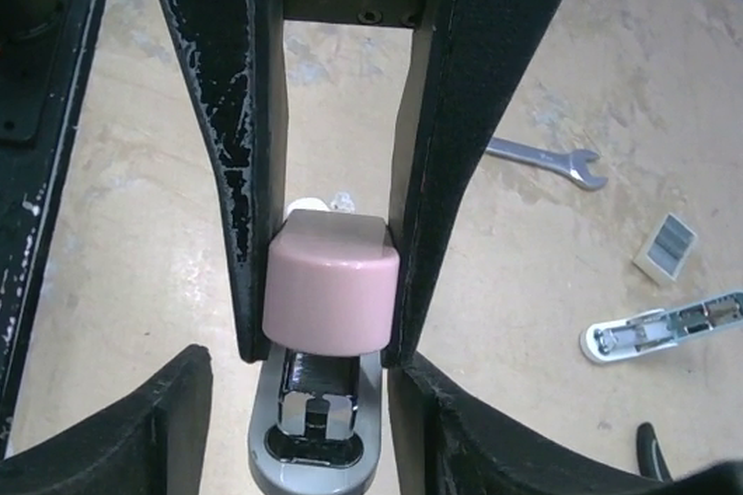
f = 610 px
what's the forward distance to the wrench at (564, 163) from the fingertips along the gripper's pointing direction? 299 mm
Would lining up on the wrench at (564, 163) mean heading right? yes
